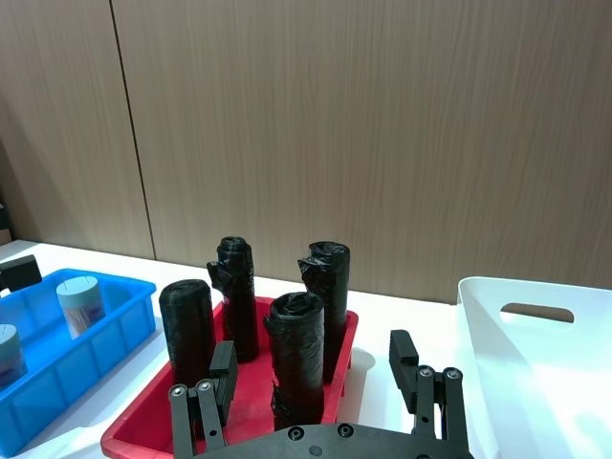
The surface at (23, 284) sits 23.3 cm from the camera.
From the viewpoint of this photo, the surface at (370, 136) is 55.3 cm away.
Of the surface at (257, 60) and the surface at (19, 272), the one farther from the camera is the surface at (257, 60).
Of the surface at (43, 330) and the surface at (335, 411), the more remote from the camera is the surface at (43, 330).
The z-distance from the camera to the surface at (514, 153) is 50.3 cm.
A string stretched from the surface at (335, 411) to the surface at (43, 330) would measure 45.4 cm.
